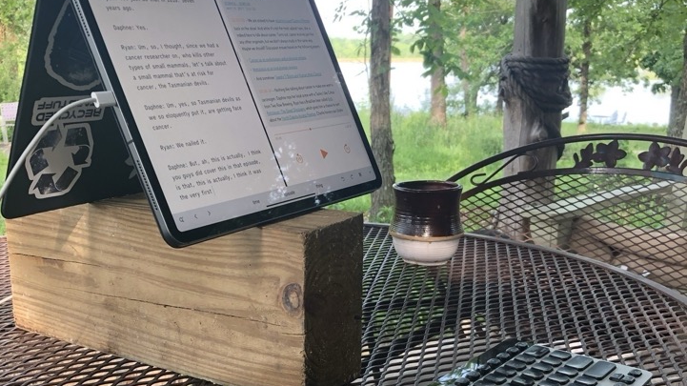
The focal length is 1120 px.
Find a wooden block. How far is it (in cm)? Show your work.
Position in the image: (198, 294)
Opposite edges: (10, 267), (359, 320)
Span in pixels = √((359 − 10)² + (320 − 267)²) = 353 px
Real span ≈ 26.6 cm
Depth = focal length × real span / span in pixels = 1120 × 26.6 / 353 = 84.4 cm
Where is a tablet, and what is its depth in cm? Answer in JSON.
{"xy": [218, 88], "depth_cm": 82.7}
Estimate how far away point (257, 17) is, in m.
0.891
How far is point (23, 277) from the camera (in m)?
0.958
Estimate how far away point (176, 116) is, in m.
0.787
